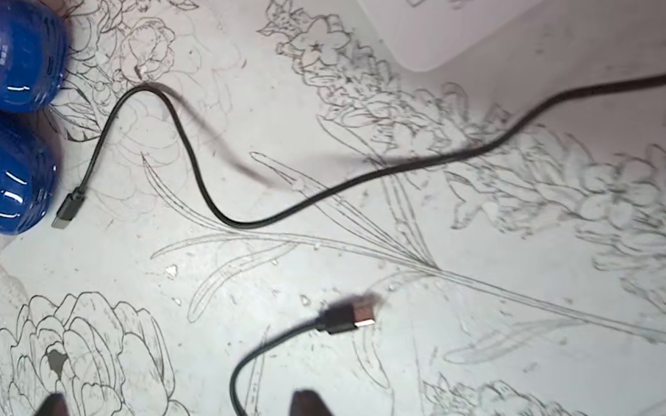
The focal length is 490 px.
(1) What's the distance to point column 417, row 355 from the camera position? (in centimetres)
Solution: 22.2 cm.
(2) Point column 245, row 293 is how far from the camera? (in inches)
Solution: 9.1 in.
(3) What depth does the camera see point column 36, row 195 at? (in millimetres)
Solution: 220 mm.
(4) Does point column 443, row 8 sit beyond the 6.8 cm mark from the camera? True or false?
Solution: True.
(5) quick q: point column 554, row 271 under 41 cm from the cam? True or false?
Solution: True.
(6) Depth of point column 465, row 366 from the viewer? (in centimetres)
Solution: 22.0 cm.
